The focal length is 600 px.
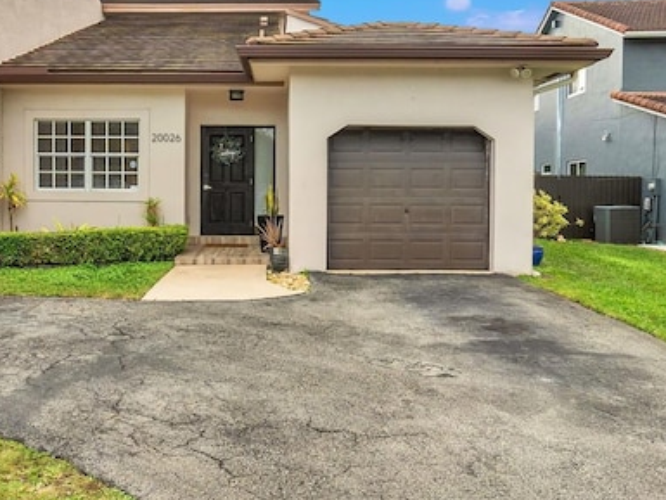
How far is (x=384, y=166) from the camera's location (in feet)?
33.0

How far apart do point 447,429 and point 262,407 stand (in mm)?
1251

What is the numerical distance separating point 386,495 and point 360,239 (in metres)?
7.07

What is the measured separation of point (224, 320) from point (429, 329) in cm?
228

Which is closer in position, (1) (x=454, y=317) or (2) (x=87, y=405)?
(2) (x=87, y=405)

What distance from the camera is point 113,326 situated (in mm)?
6346

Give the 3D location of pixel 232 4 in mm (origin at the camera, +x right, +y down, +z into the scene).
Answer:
(-3039, -7449, 17403)

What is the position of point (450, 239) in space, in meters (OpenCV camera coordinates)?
(1.93, -0.19, 10.29)

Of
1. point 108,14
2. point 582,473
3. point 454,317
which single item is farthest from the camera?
point 108,14

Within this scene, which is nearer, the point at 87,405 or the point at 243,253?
the point at 87,405

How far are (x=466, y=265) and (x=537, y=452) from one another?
6753 millimetres

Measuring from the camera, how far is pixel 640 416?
4.52 metres

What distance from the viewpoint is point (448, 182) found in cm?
1022

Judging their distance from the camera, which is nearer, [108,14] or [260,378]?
[260,378]

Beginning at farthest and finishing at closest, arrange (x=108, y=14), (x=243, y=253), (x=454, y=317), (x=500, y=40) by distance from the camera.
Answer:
(x=108, y=14), (x=243, y=253), (x=500, y=40), (x=454, y=317)

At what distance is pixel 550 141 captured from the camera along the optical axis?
23.1 metres

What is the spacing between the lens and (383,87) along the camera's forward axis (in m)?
9.80

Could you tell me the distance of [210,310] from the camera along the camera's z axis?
23.8 feet

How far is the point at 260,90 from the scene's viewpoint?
12430mm

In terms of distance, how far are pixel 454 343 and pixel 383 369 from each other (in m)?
1.21

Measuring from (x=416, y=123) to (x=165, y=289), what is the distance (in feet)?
15.9

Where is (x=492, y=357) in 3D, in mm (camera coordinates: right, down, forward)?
(1441, 973, 5800)

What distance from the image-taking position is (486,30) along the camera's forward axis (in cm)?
1069
